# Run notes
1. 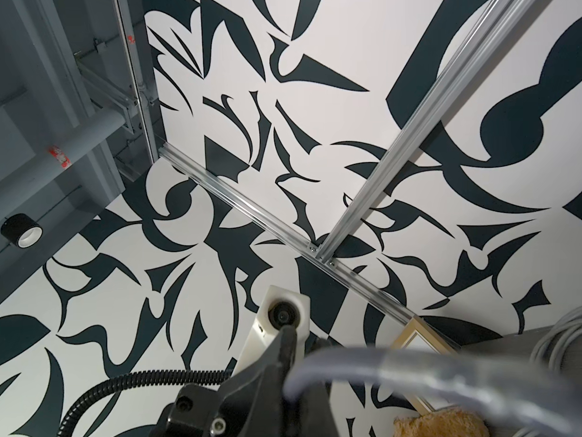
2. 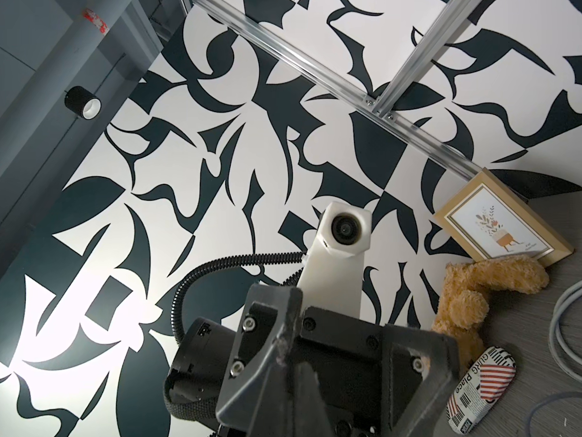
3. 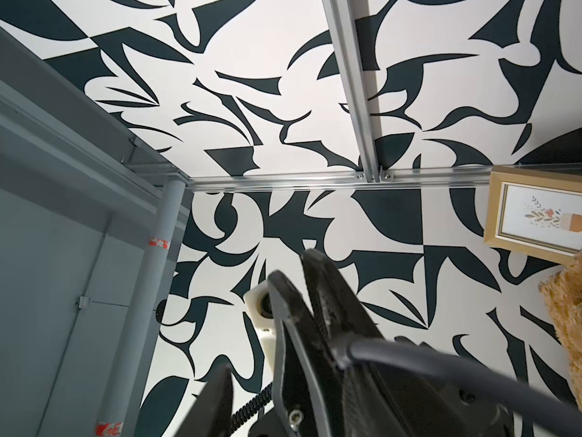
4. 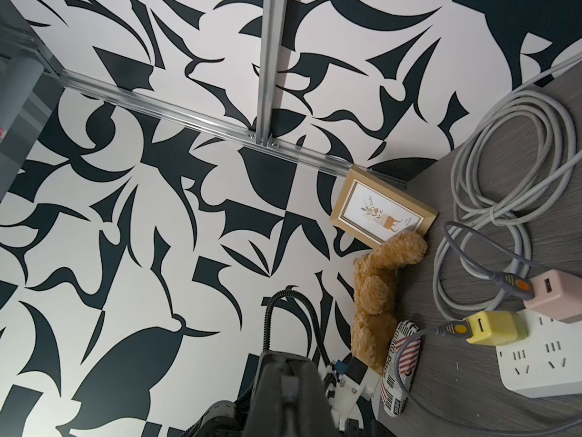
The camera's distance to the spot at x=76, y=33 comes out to 63.8 centimeters.
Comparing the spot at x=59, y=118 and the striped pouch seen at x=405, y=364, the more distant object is the spot at x=59, y=118.
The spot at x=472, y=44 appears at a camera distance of 44.0 centimeters.
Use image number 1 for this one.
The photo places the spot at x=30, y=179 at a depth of 191.8 centimeters.
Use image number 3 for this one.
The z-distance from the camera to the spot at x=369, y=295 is 70.7 centimeters.
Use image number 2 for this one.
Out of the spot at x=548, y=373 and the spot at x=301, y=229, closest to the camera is the spot at x=548, y=373.
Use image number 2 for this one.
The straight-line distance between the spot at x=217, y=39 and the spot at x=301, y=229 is 48.3 centimeters.
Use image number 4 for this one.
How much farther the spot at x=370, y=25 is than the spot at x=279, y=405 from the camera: 37.9 centimeters.
